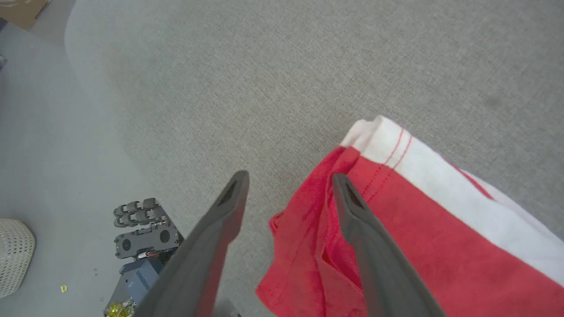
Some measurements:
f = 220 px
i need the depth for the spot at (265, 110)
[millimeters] Depth: 185 mm.
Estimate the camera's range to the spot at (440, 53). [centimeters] 15.3 cm or so.
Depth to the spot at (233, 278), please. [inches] The depth is 7.6 in.
